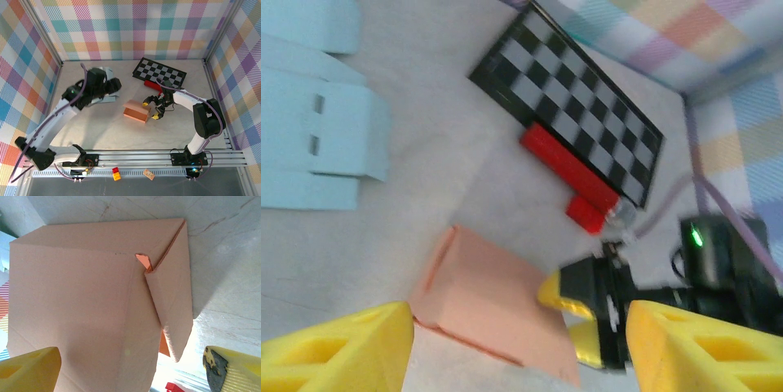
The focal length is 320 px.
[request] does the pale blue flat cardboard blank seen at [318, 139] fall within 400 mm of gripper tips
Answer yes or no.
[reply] Yes
